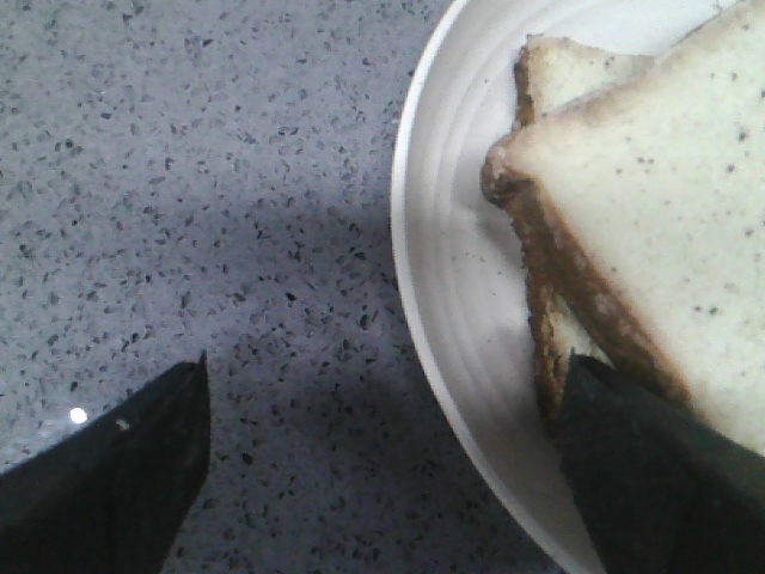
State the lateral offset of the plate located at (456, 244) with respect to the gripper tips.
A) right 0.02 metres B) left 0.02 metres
A
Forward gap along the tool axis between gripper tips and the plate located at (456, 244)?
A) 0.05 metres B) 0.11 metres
A
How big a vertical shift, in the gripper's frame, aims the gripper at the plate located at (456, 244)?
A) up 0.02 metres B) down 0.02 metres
A
